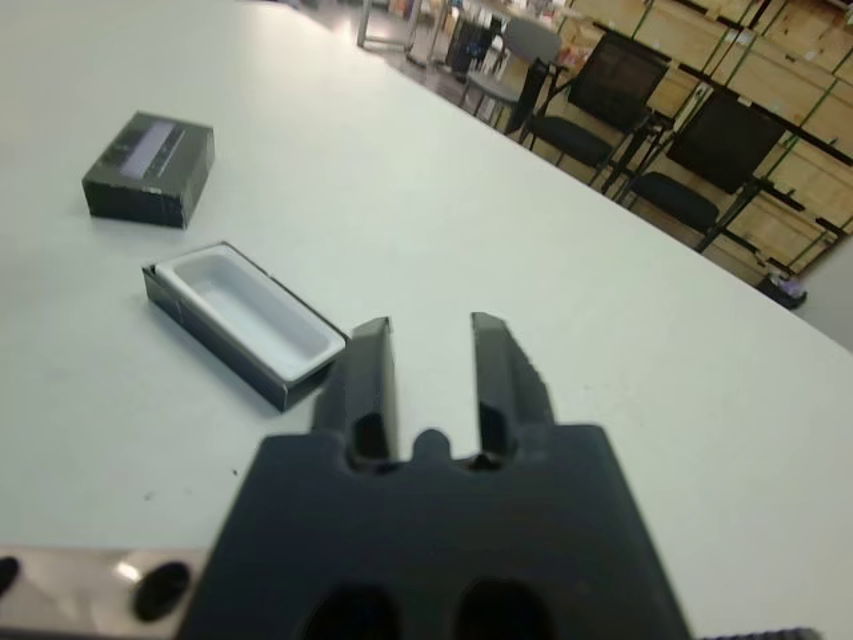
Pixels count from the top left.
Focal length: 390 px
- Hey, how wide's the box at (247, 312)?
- 1.9 in.
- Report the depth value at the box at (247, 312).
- 8.9 in.
